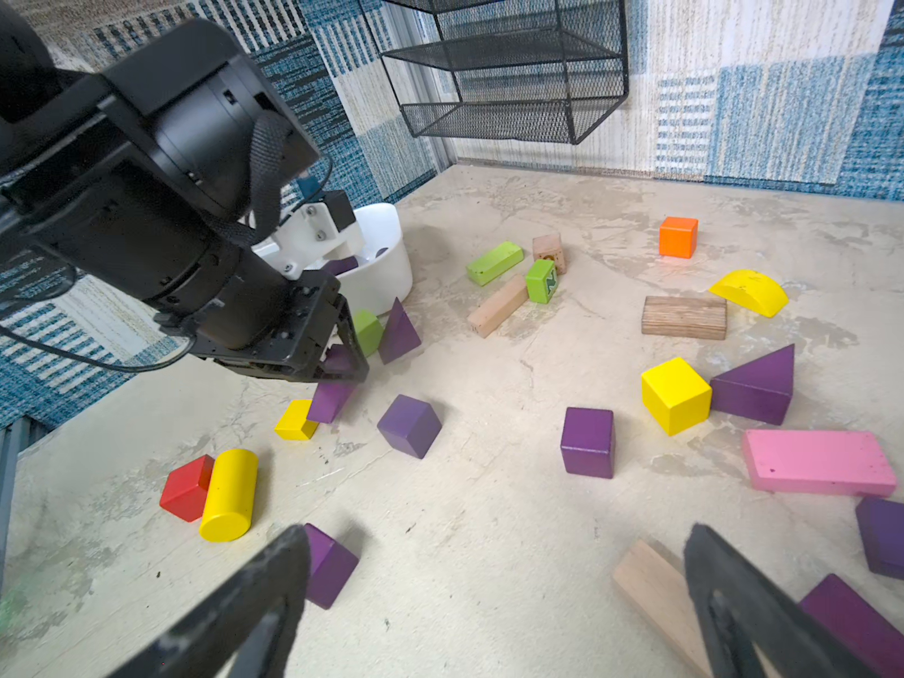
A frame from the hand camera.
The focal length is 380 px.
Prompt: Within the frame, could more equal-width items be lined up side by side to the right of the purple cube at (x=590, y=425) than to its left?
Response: no

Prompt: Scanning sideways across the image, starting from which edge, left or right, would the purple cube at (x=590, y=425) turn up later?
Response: left

